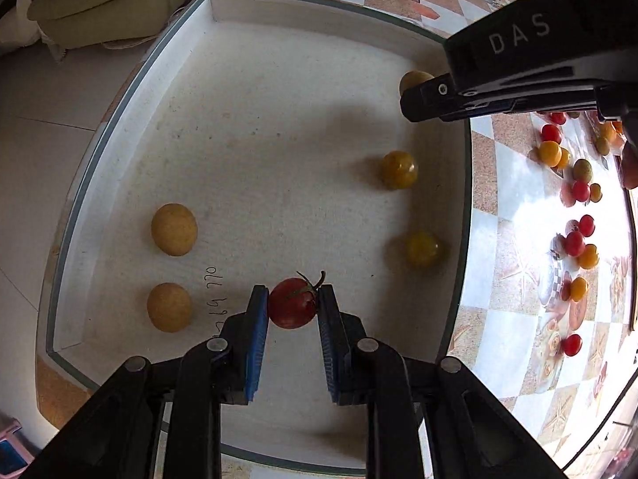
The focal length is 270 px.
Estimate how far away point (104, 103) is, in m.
0.853
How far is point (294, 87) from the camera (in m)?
0.172
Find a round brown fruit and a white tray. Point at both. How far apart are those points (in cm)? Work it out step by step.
Round brown fruit: pixel (174, 227), depth ~ 12.6 cm
White tray: pixel (255, 124), depth ~ 16.4 cm
Offset in the image plane ~ 7.4 cm
Depth offset = 16.4 - 12.6 = 3.8 cm
Distance = sqrt(offset in the image plane**2 + depth offset**2) = sqrt(7.4**2 + 3.8**2) = 8.3 cm
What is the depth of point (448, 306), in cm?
11.5
